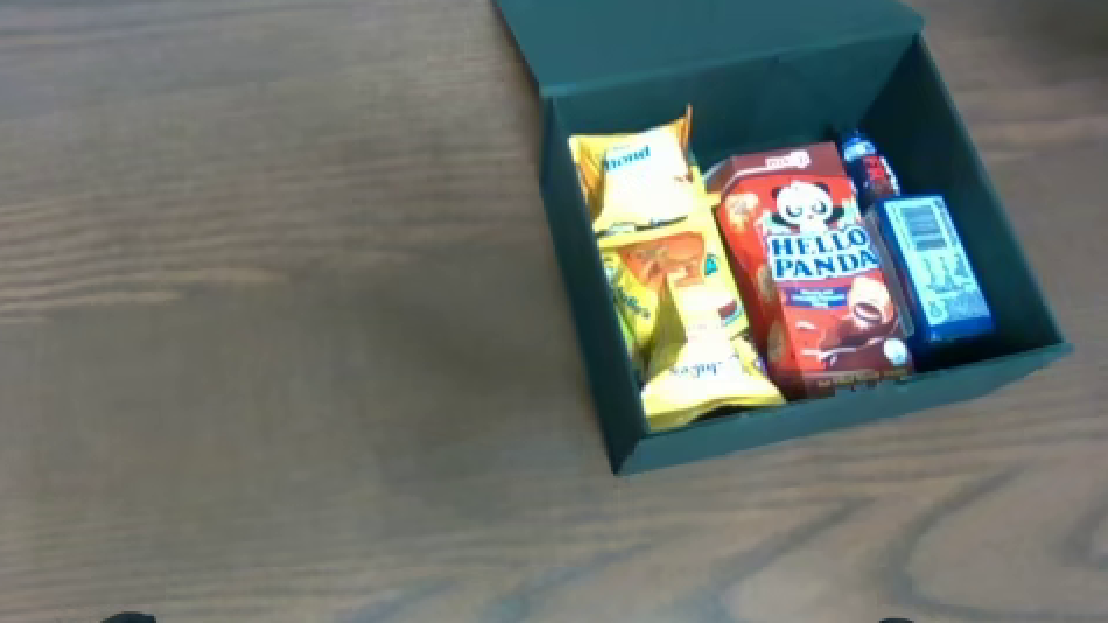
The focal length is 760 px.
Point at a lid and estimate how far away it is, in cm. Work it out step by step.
Pixel: (612, 26)
Edges: (512, 32), (920, 32)
Apparent size = 920 - 512 = 408 px
True size ~ 21.1 cm
Distance = focal length * true size / apparent size = 760 * 21.1 / 408 = 39.3 cm
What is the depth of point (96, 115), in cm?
46.8
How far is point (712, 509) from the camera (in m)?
0.389
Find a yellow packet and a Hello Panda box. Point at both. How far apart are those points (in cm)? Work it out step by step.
Yellow packet: pixel (637, 180), depth ~ 37.4 cm
Hello Panda box: pixel (805, 257), depth ~ 37.4 cm
Offset across the image ~ 9.2 cm
Depth offset = 37.4 - 37.4 = 0.0 cm
Total distance = sqrt(offset across the image**2 + depth offset**2) = sqrt(9.2**2 + 0.0**2) = 9.2 cm
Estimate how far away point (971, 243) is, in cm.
37.0
